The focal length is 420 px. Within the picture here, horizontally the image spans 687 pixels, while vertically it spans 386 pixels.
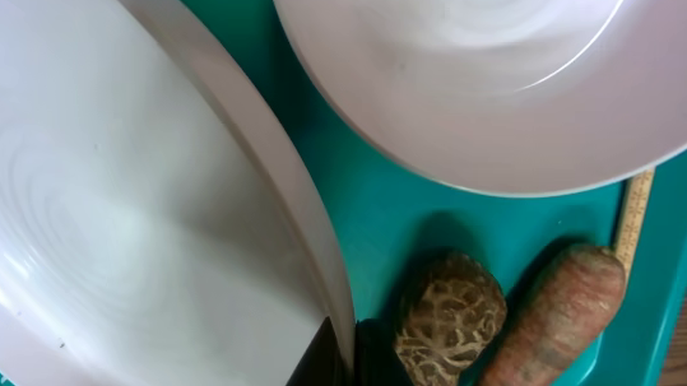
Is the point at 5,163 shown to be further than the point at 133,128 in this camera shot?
Yes

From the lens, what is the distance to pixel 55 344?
0.149 m

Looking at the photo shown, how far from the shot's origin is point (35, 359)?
149 millimetres

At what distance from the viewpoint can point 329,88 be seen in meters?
0.095

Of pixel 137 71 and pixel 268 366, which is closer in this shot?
pixel 137 71

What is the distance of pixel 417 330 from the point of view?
0.145 m

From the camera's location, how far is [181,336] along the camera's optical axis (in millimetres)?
134

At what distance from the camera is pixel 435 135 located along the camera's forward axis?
4.37 inches

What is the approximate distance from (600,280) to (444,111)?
7.9 cm

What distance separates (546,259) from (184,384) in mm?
140

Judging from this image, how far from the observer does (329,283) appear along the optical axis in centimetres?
7.3

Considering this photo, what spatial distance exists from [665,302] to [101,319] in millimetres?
200

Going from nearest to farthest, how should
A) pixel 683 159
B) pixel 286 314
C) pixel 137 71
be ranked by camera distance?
pixel 137 71
pixel 286 314
pixel 683 159

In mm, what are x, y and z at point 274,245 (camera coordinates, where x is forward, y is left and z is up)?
(101, 17, -13)

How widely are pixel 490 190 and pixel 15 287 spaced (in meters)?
0.158

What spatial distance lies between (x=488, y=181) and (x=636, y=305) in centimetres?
10.8

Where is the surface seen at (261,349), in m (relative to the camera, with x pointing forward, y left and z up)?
(0.123, 0.024, -0.047)

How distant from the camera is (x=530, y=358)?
0.482ft

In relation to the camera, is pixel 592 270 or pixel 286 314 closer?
pixel 286 314

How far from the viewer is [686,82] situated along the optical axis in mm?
98

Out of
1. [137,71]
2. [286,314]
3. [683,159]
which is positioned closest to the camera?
[137,71]

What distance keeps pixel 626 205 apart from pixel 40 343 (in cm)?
21.6

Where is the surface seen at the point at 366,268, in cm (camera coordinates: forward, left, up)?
(16.1, -0.9, -2.9)
